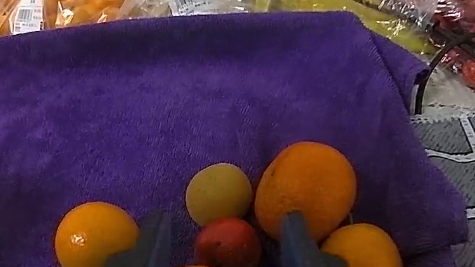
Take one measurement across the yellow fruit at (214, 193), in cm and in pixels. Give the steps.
True span ≈ 2.8 cm
Opposite edges: (185, 201), (251, 185)
Span in the image = √((251 − 185)² + (201 − 185)²) = 68 px
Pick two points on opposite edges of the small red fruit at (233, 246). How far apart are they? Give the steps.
True span ≈ 2.5 cm
Opposite edges: (199, 231), (259, 259)
Span in the image = √((259 − 199)² + (259 − 231)²) = 66 px
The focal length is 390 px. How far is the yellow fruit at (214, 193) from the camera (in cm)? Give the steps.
Distance from the camera = focal length × true span ÷ span in the image = 390 × 2.8 ÷ 68 = 16.1 cm
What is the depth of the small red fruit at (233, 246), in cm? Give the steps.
Distance from the camera = focal length × true span ÷ span in the image = 390 × 2.5 ÷ 66 = 14.8 cm
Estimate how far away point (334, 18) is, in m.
0.228
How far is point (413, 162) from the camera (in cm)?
13.7
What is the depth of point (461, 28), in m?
0.228
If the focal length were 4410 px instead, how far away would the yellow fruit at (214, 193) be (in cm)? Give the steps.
Distance from the camera = focal length × true span ÷ span in the image = 4410 × 2.8 ÷ 68 = 181.6 cm
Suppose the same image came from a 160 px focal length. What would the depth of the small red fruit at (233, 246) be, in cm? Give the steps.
Distance from the camera = focal length × true span ÷ span in the image = 160 × 2.5 ÷ 66 = 6.1 cm
